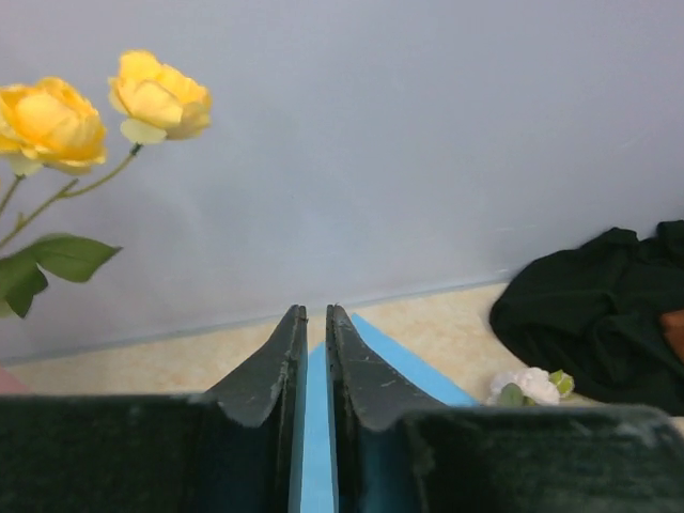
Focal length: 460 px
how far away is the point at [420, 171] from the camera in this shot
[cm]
Roughly 53.5 cm.
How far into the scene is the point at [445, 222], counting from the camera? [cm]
Maybe 60.2 cm.
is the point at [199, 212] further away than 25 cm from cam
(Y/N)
Y
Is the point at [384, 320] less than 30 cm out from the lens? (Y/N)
N
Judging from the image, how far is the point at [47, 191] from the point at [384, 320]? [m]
Straight line: 0.429 m.
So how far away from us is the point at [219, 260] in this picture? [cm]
The depth is 56.0 cm.
